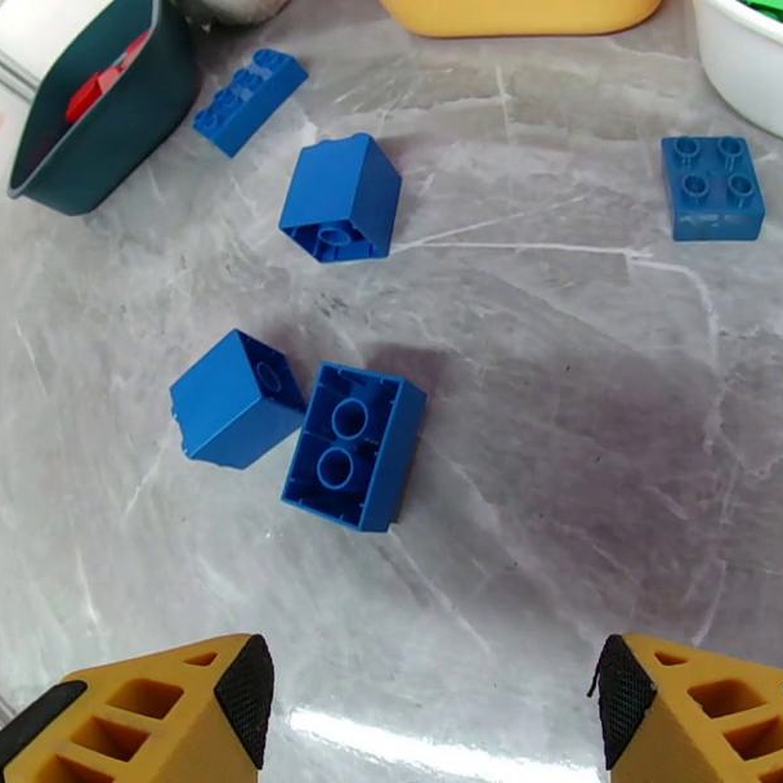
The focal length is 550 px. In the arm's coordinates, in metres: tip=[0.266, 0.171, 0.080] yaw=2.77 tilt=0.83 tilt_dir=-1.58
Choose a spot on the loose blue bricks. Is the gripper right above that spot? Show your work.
Loose blue bricks: at (352, 444)
Going straight down, the gripper lands at: (523, 617)
Offset right in the picture ≈ -0.050 m
Offset up in the picture ≈ 0.056 m
Picture right, in the arm's axes = (cos(yaw), sin(yaw)) = (cos(2.77), sin(2.77)) = (-0.932, 0.363)
Picture up, in the arm's axes = (-sin(yaw), cos(yaw)) = (-0.363, -0.932)
Move = offset right × picture right + offset up × picture up = -0.050 × (-0.932, 0.363) + 0.056 × (-0.363, -0.932) = (0.026, -0.070) m
Goal = tip + move = (0.266, 0.171) + (0.026, -0.070) = (0.292, 0.101) m
Distance to move = √(0.026² + (-0.070)²) = 0.075 m
Lined up (within 0.02 m)? 0.075 ≥ 0.02, so no
